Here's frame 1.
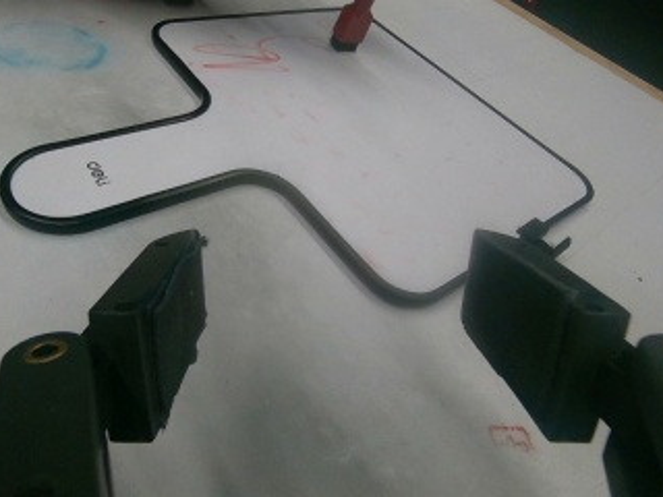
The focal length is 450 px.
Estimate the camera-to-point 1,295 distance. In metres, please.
Approximately 0.121 m.
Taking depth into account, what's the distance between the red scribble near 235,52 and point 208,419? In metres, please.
Approximately 0.191 m.
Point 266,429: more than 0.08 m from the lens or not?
Yes.
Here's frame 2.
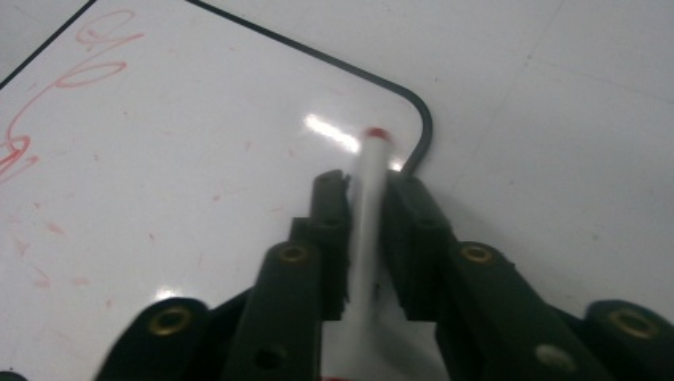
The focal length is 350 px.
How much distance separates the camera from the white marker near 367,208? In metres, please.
Approximately 0.098 m.
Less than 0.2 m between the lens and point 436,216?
Yes.
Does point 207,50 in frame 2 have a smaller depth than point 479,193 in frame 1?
Yes.
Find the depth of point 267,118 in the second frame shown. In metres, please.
Approximately 0.136 m.
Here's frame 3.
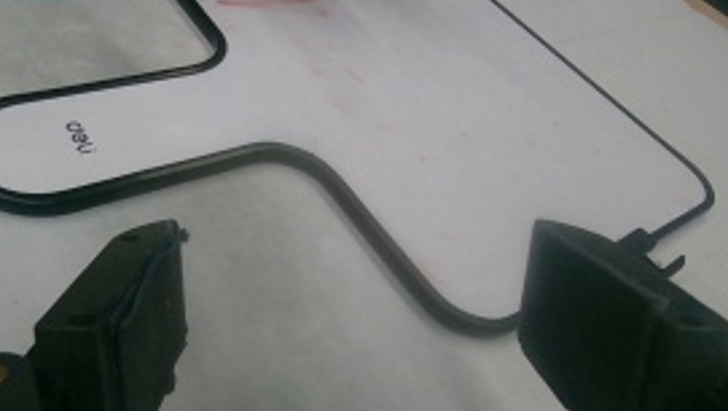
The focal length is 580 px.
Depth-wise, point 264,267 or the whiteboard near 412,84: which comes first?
Point 264,267.
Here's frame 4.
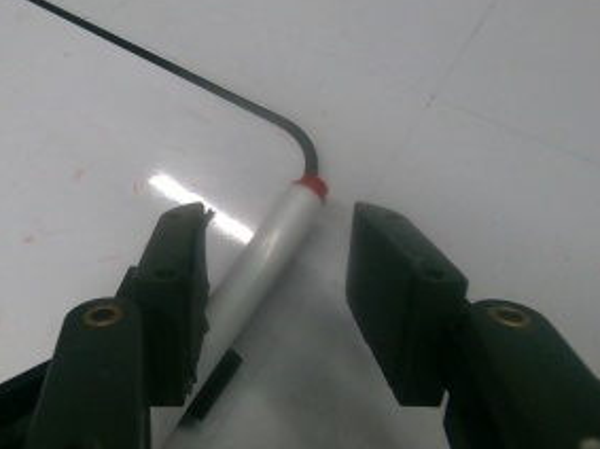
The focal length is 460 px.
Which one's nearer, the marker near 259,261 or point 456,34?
The marker near 259,261.
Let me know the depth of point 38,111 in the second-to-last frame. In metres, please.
Approximately 0.155 m.
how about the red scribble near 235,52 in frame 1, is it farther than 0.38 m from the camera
No.
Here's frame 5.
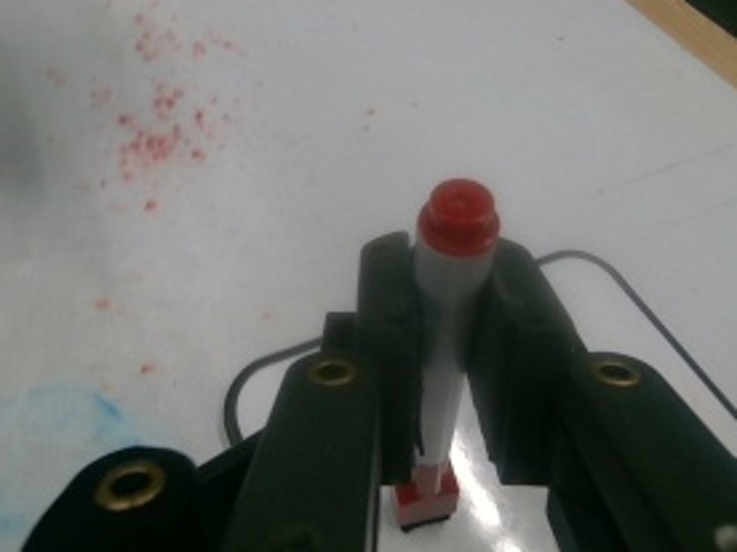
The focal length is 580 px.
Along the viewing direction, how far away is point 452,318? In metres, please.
Approximately 0.093 m.
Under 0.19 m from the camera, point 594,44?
No.
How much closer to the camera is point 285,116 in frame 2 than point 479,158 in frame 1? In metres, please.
0.097 m.
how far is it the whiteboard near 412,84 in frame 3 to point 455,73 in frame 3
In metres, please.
Approximately 0.026 m.
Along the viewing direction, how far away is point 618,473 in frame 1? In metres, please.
Approximately 0.069 m.
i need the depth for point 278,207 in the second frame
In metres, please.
Approximately 0.121 m.
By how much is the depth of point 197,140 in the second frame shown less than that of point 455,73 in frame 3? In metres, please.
0.104 m.
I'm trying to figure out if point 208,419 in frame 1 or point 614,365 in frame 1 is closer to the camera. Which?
Point 614,365 in frame 1.
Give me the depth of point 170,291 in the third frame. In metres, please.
Approximately 0.089 m.
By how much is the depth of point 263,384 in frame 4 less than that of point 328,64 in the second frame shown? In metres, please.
0.034 m.
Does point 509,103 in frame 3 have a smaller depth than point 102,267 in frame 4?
No.
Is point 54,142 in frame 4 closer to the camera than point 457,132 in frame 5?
Yes.
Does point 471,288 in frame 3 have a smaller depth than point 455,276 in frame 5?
No.
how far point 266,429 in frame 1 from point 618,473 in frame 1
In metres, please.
Approximately 0.080 m.
